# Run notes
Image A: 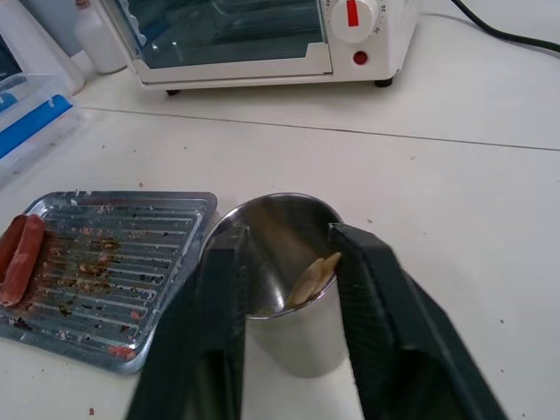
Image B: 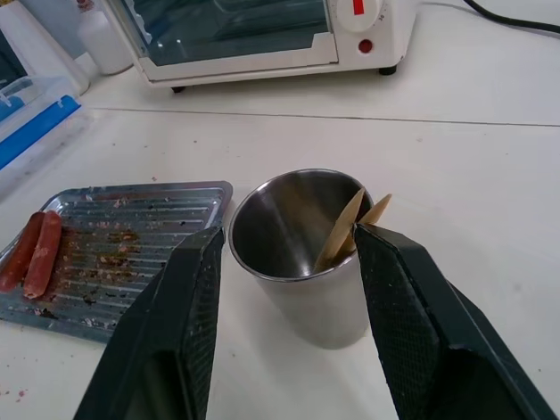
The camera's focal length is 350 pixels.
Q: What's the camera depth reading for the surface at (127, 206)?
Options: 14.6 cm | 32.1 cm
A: 32.1 cm
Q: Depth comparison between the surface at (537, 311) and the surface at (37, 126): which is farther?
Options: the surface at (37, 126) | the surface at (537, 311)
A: the surface at (37, 126)
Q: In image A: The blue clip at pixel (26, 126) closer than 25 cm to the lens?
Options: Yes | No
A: No
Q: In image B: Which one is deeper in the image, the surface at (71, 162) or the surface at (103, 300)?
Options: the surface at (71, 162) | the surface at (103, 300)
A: the surface at (71, 162)
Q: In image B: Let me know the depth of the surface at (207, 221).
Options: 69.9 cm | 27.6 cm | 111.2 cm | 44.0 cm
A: 27.6 cm
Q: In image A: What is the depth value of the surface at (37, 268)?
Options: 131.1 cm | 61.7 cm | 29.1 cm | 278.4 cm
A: 29.1 cm
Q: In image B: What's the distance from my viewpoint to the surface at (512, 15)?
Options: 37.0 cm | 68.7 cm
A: 37.0 cm
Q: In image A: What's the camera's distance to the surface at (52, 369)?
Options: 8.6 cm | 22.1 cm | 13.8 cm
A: 22.1 cm
